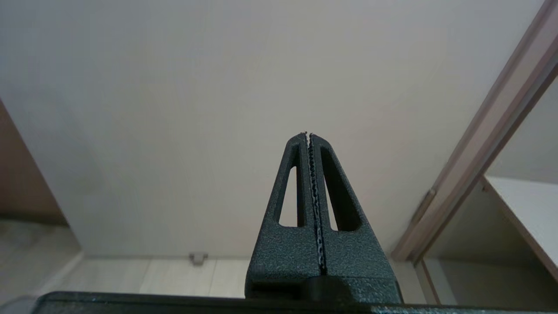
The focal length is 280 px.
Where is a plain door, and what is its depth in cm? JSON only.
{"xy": [218, 87], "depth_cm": 49.1}
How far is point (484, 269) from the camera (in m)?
0.78
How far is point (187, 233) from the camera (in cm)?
74.8
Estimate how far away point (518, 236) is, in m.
0.71
